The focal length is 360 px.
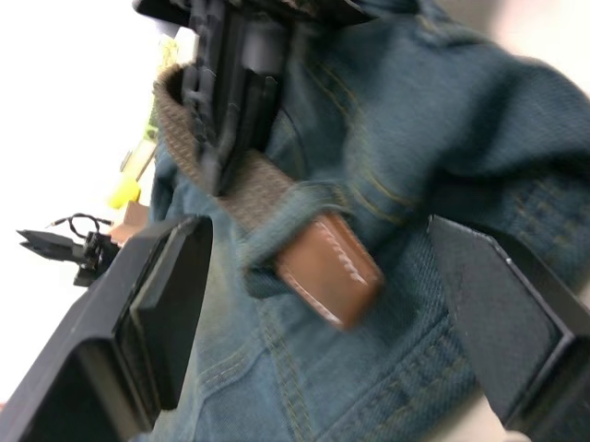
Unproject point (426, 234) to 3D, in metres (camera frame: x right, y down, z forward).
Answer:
(0.040, 0.004, 0.109)

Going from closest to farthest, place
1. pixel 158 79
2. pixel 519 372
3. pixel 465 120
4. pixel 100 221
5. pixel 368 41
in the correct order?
pixel 519 372, pixel 465 120, pixel 368 41, pixel 158 79, pixel 100 221

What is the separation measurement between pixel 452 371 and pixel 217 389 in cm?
13.2

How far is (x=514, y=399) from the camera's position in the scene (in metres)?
0.068

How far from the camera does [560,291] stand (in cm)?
6.4

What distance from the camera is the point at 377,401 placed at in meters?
0.108

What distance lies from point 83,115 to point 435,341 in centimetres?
80.8

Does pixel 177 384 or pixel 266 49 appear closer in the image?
pixel 177 384

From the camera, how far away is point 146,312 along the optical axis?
0.202 ft

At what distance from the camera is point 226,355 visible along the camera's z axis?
0.195m

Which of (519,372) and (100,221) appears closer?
(519,372)

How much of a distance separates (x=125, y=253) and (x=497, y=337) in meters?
0.076

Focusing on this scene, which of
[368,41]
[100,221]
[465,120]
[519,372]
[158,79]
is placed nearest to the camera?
[519,372]

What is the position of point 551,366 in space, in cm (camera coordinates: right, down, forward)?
(4.4, 2.4, 6.0)

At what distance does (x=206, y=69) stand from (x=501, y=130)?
11.6 centimetres

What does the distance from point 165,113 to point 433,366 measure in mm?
174

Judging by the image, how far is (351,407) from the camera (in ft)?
0.378

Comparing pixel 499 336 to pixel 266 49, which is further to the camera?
pixel 266 49

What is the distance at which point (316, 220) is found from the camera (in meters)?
0.119

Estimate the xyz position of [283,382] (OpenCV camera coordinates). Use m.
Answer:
(-0.004, 0.066, 0.148)

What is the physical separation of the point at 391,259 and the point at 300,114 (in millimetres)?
85

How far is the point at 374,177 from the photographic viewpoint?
0.359 feet

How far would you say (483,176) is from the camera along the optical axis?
0.099 metres
